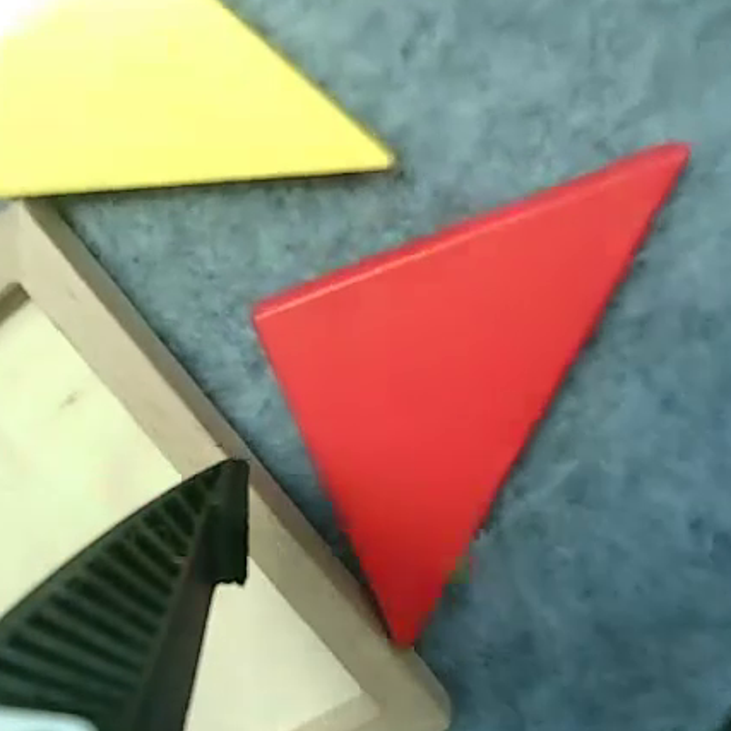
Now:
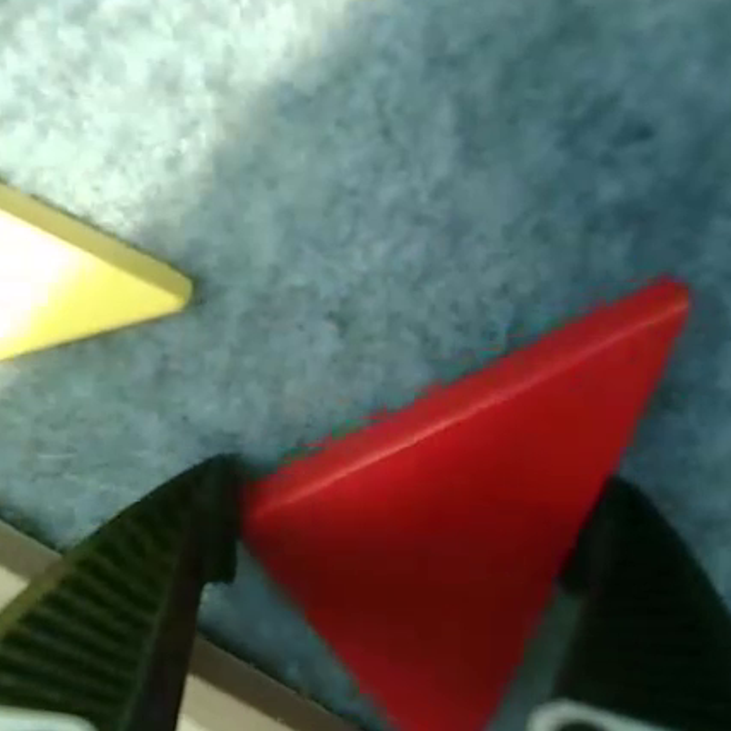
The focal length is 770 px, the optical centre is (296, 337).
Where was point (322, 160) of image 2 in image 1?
[531, 73]
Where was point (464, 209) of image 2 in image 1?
[644, 144]
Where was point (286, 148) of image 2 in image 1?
[503, 57]
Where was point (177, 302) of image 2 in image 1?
[381, 160]
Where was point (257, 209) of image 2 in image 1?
[464, 107]
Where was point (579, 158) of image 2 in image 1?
out of view
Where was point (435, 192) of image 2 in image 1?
[622, 122]
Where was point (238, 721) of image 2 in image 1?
[319, 594]
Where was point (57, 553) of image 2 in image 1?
[204, 389]
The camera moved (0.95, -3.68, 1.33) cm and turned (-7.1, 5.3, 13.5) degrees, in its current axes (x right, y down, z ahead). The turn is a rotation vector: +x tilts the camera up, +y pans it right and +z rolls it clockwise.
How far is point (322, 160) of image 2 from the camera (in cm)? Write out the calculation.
Same point in image 1: (531, 73)
Lens distortion: small
Corrected for the turn = (531, 73) rotated by (7.1, -5.3, -13.5) degrees = (385, -73)
Parallax in y = -73 − 160 = -233 px
Pixels from centre = -73 − 337 = -410 px
Depth = (focal length × move down − pixels from centre × move ahead) ÷ parallax = (770 × (-3.68) − (-410) × 1.33) ÷ (-233) = (-2833.6 − (-545.3)) ÷ (-233) = -2288.3 ÷ (-233) = 9.8 cm
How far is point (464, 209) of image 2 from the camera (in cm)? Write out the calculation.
Same point in image 1: (644, 144)
Lens distortion: small
Corrected for the turn = (644, 144) rotated by (7.1, -5.3, -13.5) degrees = (510, -22)
Parallax in y = -22 − 209 = -231 px
Pixels from centre = -22 − 337 = -359 px
Depth = (focal length × move down − pixels from centre × move ahead) ÷ parallax = (770 × (-3.68) − (-359) × 1.33) ÷ (-231) = (-2833.6 − (-477.47)) ÷ (-231) = -2356.13 ÷ (-231) = 10.2 cm
